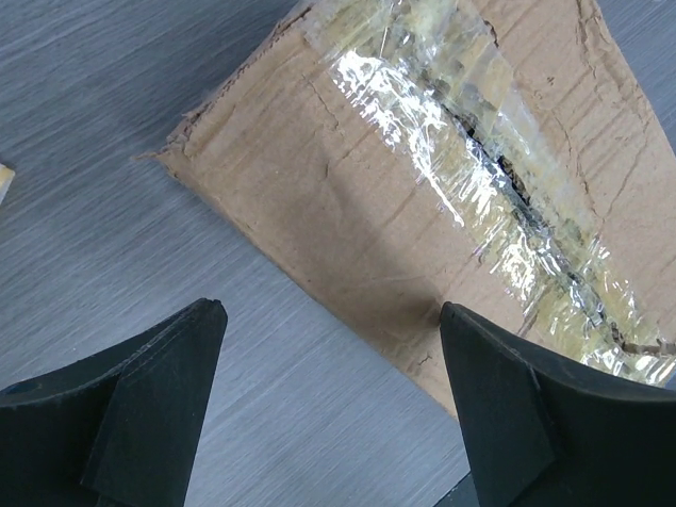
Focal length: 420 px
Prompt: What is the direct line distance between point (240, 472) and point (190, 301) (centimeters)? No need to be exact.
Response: 15

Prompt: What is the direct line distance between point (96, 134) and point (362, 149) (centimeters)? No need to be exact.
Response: 20

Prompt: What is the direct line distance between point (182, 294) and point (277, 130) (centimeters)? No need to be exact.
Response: 20

